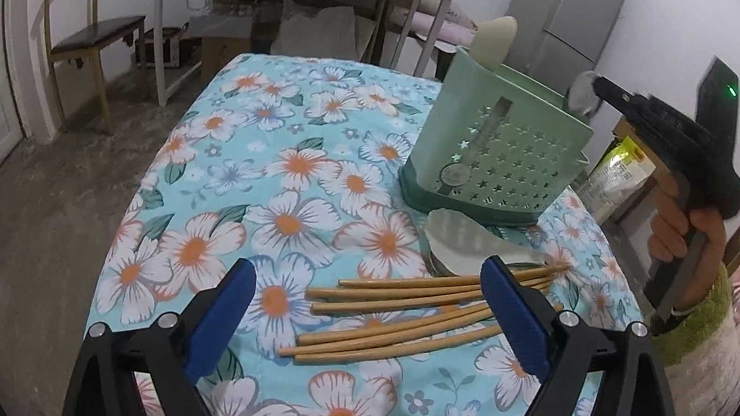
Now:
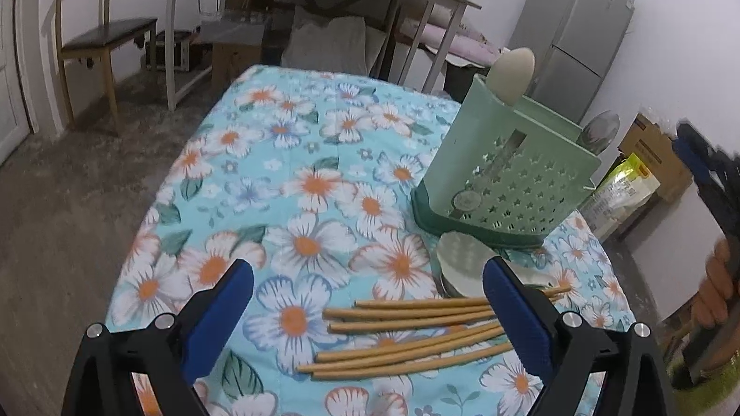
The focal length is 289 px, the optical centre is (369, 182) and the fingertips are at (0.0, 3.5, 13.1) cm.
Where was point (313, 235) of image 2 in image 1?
[295, 213]
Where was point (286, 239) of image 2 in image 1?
[267, 218]
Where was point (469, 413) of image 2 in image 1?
[464, 399]
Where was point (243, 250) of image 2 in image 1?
[223, 230]
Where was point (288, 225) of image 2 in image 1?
[269, 204]
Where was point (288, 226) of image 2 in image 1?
[269, 206]
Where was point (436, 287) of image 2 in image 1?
[425, 266]
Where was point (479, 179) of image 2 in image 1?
[466, 151]
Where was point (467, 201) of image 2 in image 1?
[455, 175]
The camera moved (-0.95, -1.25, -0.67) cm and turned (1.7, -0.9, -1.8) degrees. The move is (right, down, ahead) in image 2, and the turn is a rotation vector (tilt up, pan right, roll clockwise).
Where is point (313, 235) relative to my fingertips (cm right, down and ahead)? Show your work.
In image 1: (295, 213)
Lens distortion: small
Without the rotation = (295, 213) rotated by (-1.7, 0.9, 1.8) degrees = (298, 219)
Parallax in y = 219 − 235 = -16 px
Pixels from centre = 219 − 182 = 37 px
Depth = (focal length × move down − pixels from centre × move ahead) / parallax = (289 × (-1.25) − 37 × (-0.67)) / (-16) = (-361.25 − (-24.79)) / (-16) = -336.46 / (-16) = 21.0 cm
Right of the camera ≈ -4.2 cm
Down from the camera ≈ 4.0 cm
From the fingertips = (right, down, depth) − fingertips = (-4.2, 4.0, 21.0) − (0.0, 3.5, 13.1) = (-4.2, 0.5, 7.9) cm
Between the fingers? no
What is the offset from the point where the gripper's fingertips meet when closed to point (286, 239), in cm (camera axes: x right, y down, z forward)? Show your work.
In image 1: (267, 218)
Lens distortion: too large to triangulate
Estimated depth ≈ 19.7 cm
Right of the camera ≈ -5.9 cm
Down from the camera ≈ 4.1 cm
From the fingertips = (right, down, depth) − fingertips = (-5.9, 4.1, 19.7) − (0.0, 3.5, 13.1) = (-5.9, 0.6, 6.6) cm
Between the fingers? no
